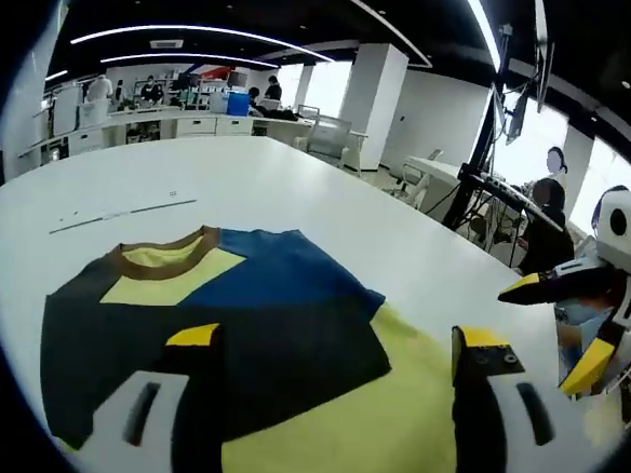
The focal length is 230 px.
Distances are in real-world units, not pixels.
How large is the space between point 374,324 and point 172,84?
5831 millimetres

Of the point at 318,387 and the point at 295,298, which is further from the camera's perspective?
the point at 295,298

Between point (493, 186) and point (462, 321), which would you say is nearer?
point (462, 321)

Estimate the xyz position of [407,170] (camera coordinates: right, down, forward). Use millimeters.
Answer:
(1183, -865, 2704)

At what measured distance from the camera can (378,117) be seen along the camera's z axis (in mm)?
3740

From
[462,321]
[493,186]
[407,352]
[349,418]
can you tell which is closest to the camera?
[349,418]

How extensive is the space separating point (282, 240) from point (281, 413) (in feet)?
0.650

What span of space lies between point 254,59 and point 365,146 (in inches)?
183.44

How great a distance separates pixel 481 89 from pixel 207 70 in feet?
22.576

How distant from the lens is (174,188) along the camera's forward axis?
0.355 meters

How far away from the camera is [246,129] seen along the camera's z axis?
205.2 cm

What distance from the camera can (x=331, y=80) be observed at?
471.6 centimetres

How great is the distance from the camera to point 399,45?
292.6 cm

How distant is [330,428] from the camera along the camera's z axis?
0.110 meters

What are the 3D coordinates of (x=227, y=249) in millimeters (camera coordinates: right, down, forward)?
(-99, 15, 244)

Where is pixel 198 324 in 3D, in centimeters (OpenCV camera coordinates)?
(-9.4, 6.9, 15.4)

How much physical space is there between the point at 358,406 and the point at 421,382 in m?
0.060

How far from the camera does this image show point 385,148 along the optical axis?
4.771 meters

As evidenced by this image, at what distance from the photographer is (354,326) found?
18.7 centimetres

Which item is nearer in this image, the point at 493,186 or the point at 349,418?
the point at 349,418

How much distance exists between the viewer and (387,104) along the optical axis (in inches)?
145.13

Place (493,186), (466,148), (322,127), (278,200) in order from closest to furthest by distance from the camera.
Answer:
(278,200) → (493,186) → (322,127) → (466,148)

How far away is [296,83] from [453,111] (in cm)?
423.1
